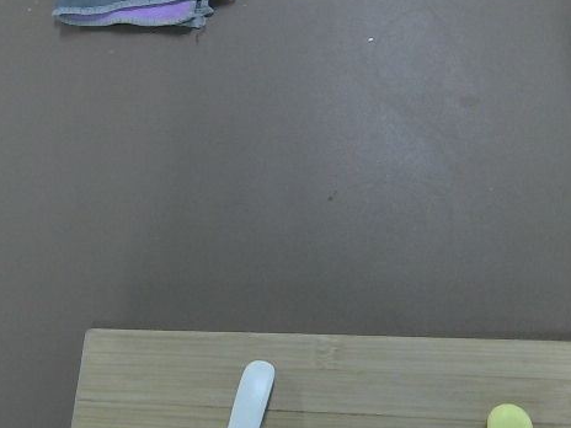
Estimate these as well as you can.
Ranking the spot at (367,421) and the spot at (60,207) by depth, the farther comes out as the spot at (60,207).
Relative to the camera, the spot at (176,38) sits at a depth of 41.9 centimeters.
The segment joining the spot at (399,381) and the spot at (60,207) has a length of 24.5 centimeters.
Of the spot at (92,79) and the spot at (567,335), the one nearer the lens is the spot at (567,335).
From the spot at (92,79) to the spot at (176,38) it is 6.8 centimeters.
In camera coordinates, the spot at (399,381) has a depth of 30.5 centimeters.
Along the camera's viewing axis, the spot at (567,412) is 29.1 centimeters out.
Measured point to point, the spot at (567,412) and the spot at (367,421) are 10.1 centimeters apart.
